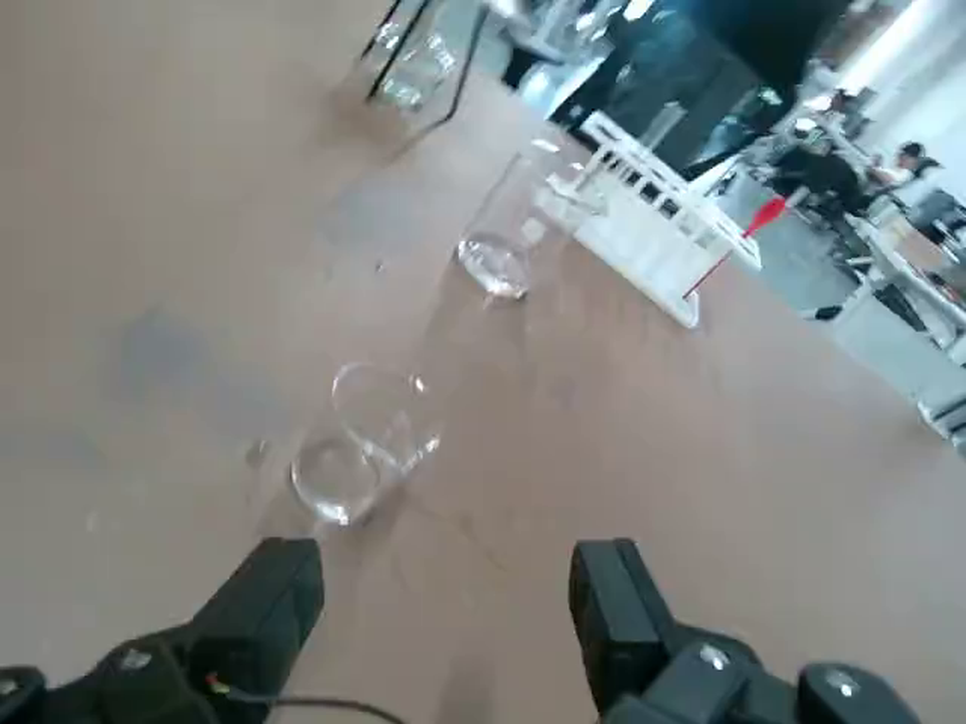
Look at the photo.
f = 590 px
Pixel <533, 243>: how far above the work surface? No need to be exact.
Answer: approx. 51 mm
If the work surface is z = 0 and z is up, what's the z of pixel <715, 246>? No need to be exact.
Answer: approx. 83 mm
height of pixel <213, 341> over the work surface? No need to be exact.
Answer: approx. 0 mm
